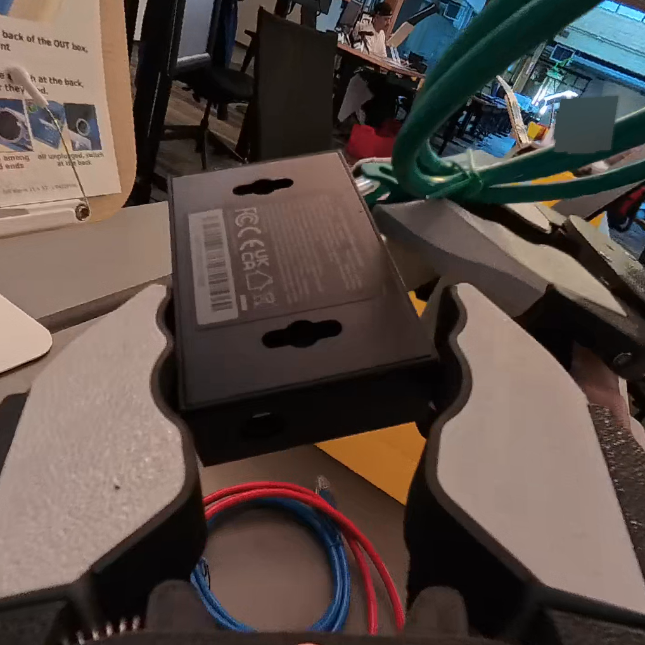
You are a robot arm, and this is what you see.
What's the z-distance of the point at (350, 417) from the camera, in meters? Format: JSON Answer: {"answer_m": 0.110}
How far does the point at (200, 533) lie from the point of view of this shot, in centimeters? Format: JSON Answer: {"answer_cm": 7.7}
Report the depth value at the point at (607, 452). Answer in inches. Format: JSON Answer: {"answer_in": 3.2}
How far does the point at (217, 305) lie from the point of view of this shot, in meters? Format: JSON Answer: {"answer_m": 0.112}
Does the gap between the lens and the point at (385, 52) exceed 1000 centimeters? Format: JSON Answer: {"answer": false}
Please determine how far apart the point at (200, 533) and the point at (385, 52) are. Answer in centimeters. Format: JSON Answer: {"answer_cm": 518.4}
